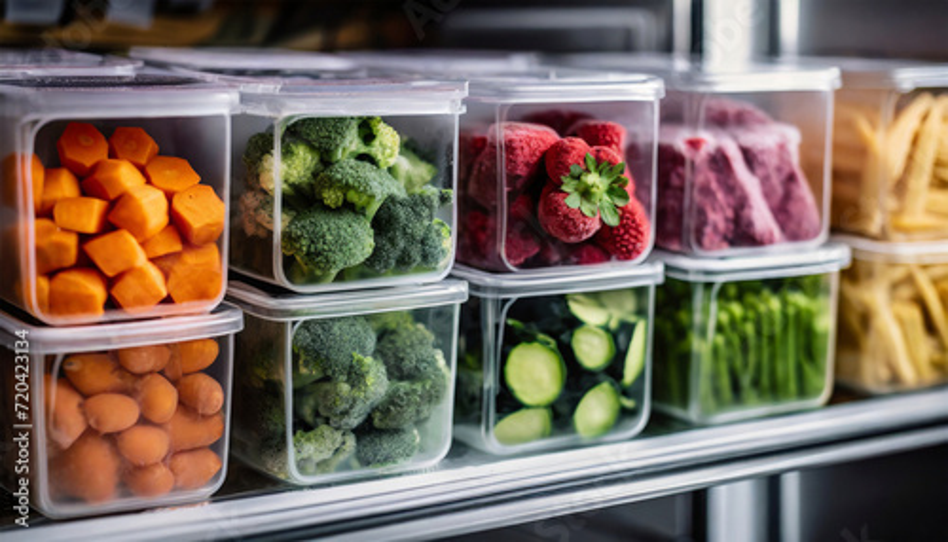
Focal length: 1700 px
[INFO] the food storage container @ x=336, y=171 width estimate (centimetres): 12.5
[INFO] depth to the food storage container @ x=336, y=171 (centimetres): 82.1
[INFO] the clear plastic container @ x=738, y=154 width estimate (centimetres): 12.9
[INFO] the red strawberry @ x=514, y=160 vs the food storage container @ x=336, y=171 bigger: food storage container
